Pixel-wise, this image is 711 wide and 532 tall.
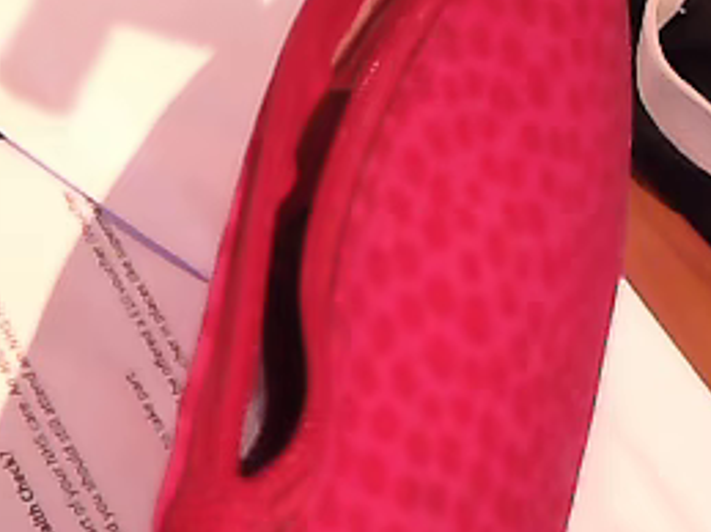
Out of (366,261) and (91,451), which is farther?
(91,451)

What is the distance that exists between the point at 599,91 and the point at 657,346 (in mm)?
148

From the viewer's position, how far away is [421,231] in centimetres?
17.4

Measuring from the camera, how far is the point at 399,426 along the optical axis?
166 mm

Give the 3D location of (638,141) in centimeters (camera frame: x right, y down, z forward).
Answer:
(7.9, -3.5, 37.1)

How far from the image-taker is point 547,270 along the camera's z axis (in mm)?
192

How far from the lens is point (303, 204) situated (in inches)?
6.61

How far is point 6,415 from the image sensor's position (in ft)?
0.785

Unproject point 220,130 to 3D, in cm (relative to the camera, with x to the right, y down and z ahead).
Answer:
(-3.3, -3.3, 30.5)

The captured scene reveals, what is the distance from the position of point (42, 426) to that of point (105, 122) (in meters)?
0.081

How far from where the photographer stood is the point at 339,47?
18.1 centimetres

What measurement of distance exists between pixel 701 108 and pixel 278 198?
216 mm

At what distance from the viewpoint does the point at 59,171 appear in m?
0.275

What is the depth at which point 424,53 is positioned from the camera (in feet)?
0.585

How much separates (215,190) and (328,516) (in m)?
0.153

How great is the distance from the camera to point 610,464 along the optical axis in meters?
0.310

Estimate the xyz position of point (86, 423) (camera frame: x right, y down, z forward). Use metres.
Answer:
(-0.054, 0.032, 0.247)

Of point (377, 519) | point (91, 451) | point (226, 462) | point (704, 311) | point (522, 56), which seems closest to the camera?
point (226, 462)

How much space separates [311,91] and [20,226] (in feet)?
0.362

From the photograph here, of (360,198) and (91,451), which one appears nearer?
(360,198)

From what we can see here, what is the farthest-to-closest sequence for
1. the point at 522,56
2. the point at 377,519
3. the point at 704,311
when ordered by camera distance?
the point at 704,311 → the point at 522,56 → the point at 377,519

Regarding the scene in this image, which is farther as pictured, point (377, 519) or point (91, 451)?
point (91, 451)

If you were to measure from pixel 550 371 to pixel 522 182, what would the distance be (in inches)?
1.16
